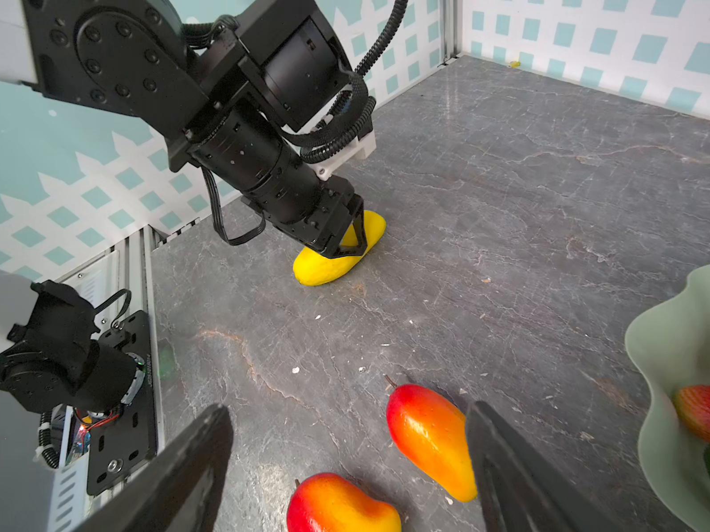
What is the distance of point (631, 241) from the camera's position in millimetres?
307

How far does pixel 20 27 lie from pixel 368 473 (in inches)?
13.33

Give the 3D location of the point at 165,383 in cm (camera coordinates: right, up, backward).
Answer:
(-22.6, -13.0, -35.3)

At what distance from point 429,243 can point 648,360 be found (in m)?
0.213

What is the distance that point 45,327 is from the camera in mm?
267

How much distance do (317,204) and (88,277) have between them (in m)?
0.494

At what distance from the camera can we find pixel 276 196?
24.8 centimetres

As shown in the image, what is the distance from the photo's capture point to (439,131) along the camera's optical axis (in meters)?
0.489

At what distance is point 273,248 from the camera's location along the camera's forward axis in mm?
437

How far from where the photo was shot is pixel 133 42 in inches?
5.87

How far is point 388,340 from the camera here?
0.315 m

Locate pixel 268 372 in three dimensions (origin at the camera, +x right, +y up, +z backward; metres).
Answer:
(-0.096, -0.108, -0.329)

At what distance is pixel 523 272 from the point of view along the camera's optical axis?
318 mm

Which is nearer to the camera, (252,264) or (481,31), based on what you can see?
(252,264)

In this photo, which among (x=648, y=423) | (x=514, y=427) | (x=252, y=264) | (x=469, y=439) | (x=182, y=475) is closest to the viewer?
(x=182, y=475)

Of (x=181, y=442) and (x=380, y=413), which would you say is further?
(x=380, y=413)

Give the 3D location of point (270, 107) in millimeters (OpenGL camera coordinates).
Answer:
(-59, 102, -202)

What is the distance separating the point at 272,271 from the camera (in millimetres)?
411

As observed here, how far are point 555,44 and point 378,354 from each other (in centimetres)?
56.2

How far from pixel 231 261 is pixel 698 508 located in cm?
47.8

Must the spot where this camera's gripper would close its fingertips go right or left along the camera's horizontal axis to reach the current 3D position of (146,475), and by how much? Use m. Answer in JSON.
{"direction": "left", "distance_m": 0.045}

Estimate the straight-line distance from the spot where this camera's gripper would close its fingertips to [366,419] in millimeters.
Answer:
200

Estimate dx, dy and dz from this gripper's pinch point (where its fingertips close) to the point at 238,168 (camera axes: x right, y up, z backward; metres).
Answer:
(-0.085, 0.116, -0.121)

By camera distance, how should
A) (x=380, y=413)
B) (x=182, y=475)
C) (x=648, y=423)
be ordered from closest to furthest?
(x=182, y=475)
(x=648, y=423)
(x=380, y=413)

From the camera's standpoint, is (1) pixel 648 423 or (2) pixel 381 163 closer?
(1) pixel 648 423

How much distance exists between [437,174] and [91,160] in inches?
20.78

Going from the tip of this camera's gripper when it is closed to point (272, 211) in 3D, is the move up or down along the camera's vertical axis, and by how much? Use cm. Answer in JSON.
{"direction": "up", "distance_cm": 9.3}
